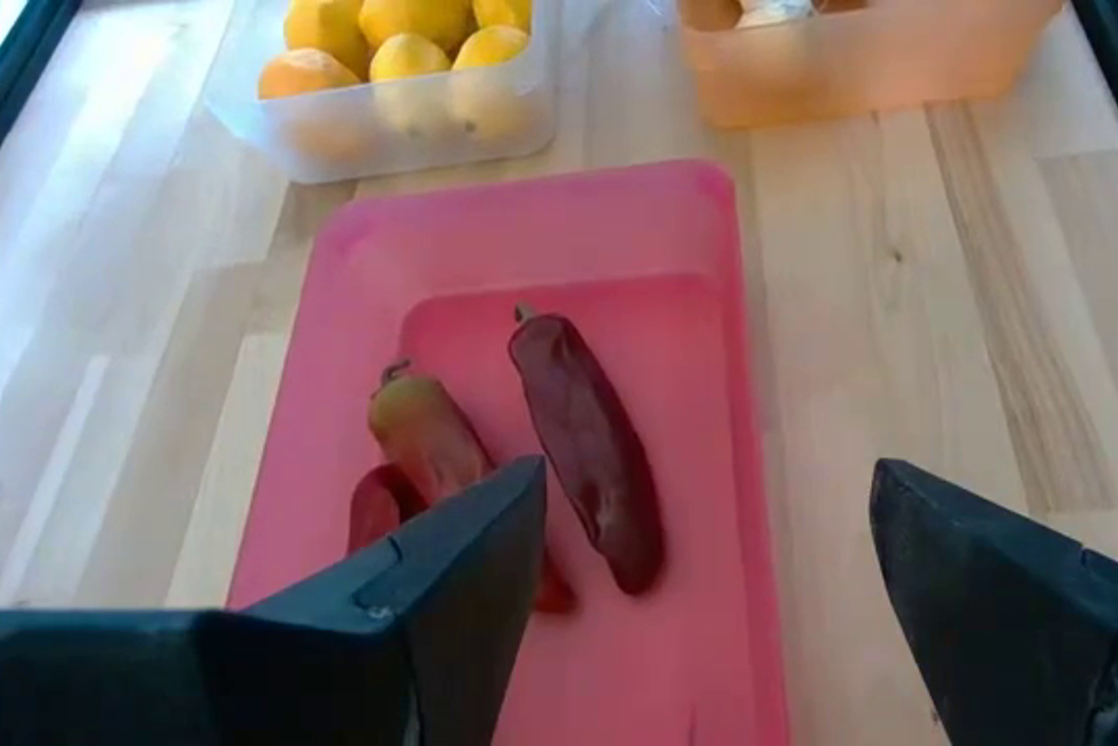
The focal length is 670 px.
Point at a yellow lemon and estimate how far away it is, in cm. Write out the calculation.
Location: (311, 30)
Edge pixels: (286, 38), (363, 38)
Size in pixels = 363 - 286 = 77 px
Physical size ≈ 4.5 cm
Depth = focal length * physical size / size in pixels = 670 * 4.5 / 77 = 39.2 cm
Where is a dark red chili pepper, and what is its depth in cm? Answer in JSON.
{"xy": [582, 423], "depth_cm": 27.6}
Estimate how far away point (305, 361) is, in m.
0.277
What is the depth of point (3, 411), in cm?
36.7
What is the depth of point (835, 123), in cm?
37.0
